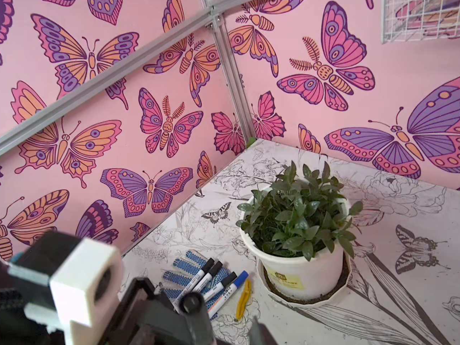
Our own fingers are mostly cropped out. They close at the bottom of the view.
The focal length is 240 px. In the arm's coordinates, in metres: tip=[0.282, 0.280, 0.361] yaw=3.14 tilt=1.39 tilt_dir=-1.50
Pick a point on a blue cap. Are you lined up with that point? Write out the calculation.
Blue cap: at (241, 278)
Spot straight below the gripper: below the picture
Offset right in the picture ≈ -0.043 m
Offset up in the picture ≈ 0.251 m
Picture right, in the arm's axes = (cos(yaw), sin(yaw)) = (cos(3.14), sin(3.14)) = (-1.000, 0.002)
Picture up, in the arm's axes = (-sin(yaw), cos(yaw)) = (-0.002, -1.000)
Move = offset right × picture right + offset up × picture up = -0.043 × (-1.000, 0.002) + 0.251 × (-0.002, -1.000) = (0.042, -0.251) m
Target = tip + move = (0.282, 0.280) + (0.042, -0.251) = (0.324, 0.029) m
Distance to move = √(0.042² + (-0.251)²) = 0.254 m
Lined up (within 0.02 m)? 0.254 ≥ 0.02, so no
